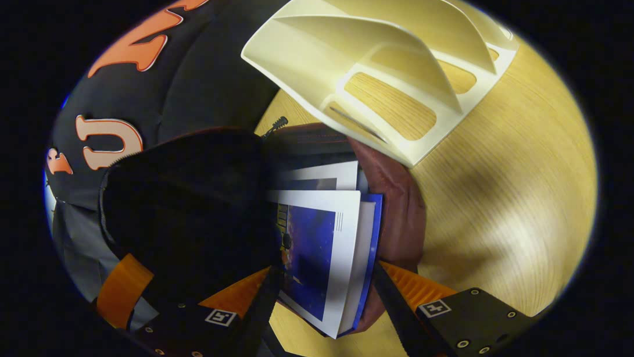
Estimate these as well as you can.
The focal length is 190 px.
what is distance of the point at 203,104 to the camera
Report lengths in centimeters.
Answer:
Estimated at 40.5cm.
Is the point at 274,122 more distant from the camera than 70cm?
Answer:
No.
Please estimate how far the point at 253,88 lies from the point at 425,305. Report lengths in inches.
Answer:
Roughly 22.7in.
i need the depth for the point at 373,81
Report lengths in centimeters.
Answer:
The point at 373,81 sits about 22.8cm away.
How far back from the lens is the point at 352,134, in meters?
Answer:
The depth is 0.106m.
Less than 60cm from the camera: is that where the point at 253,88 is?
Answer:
Yes.
